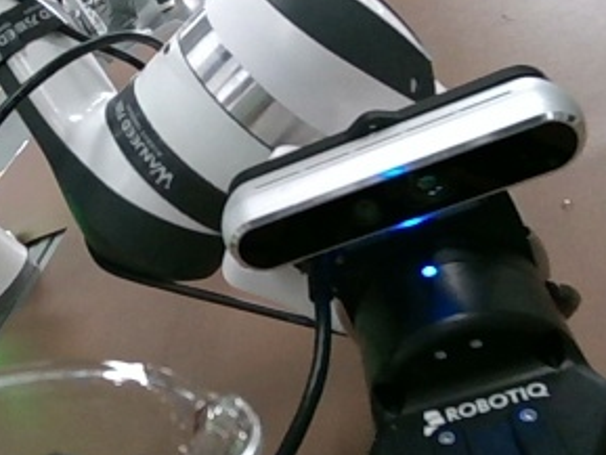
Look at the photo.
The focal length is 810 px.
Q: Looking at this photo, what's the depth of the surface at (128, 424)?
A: The surface at (128, 424) lies at roughly 14.8 cm from the camera.
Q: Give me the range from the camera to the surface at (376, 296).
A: The surface at (376, 296) appears at a camera distance of 26.7 cm.
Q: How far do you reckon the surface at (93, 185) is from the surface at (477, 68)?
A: The Euclidean distance from the surface at (93, 185) to the surface at (477, 68) measures 43.8 cm.
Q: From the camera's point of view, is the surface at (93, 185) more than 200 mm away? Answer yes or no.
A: Yes
